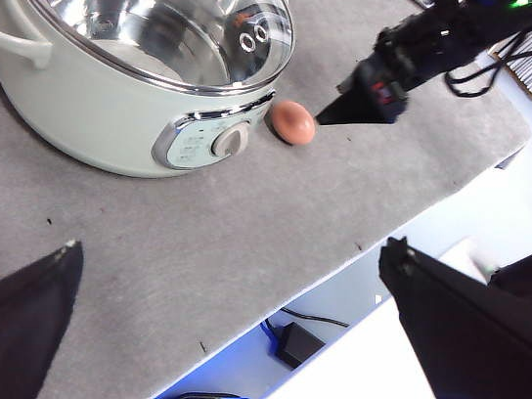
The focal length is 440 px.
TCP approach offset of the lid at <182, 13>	38.5 centimetres
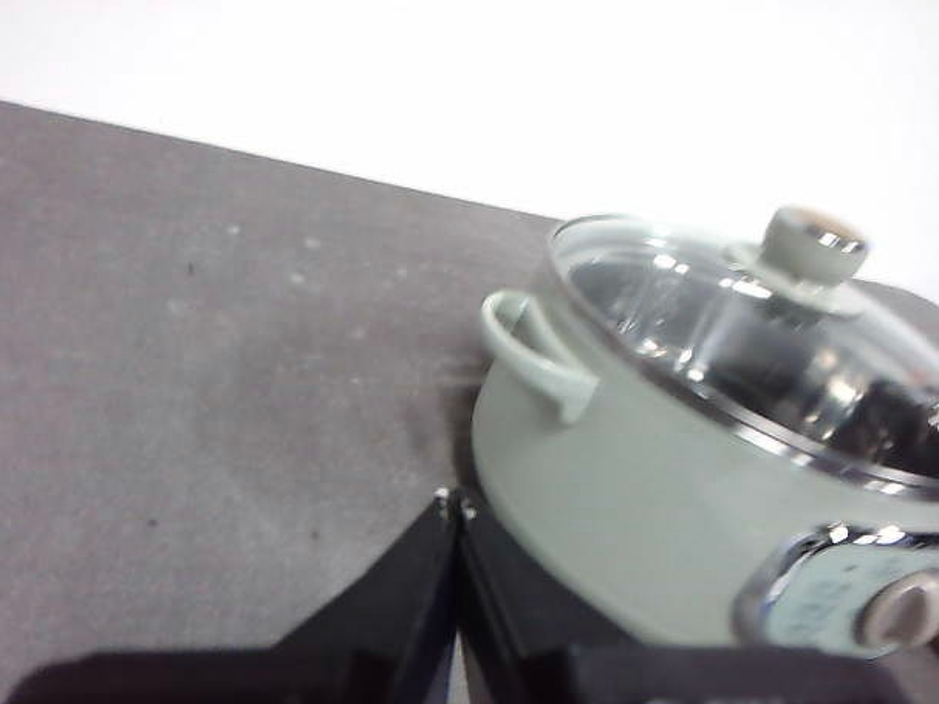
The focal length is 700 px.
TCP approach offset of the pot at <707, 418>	12.8 centimetres
